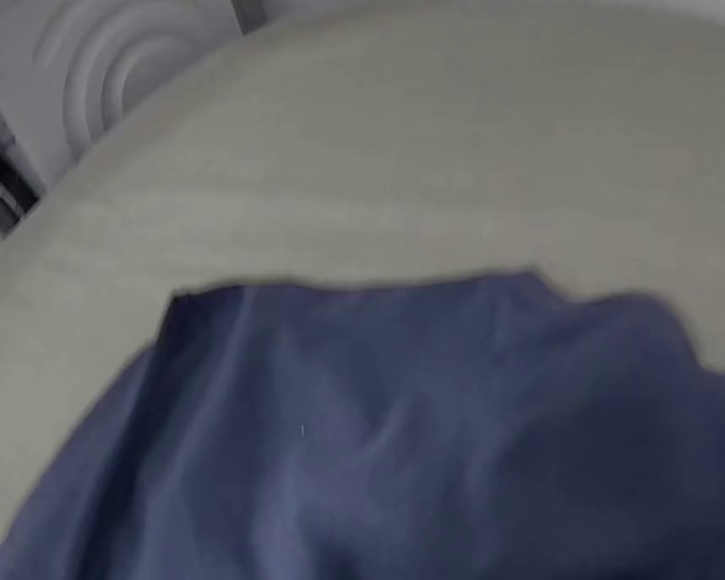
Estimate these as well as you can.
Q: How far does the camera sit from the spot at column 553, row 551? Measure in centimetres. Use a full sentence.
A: The spot at column 553, row 551 has a depth from the camera of 10 cm.
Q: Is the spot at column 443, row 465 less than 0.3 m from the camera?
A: yep
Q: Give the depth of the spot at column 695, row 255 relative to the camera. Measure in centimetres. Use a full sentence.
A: In camera coordinates, the spot at column 695, row 255 has a depth of 18 cm.
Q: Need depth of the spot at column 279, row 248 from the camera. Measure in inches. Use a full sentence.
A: The camera sees the spot at column 279, row 248 at a depth of 10 in.
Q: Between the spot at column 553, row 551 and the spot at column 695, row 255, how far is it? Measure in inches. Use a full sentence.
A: The vector from the spot at column 695, row 255 to the spot at column 553, row 551 has a length of 6 in.
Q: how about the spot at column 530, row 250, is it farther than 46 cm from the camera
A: nope
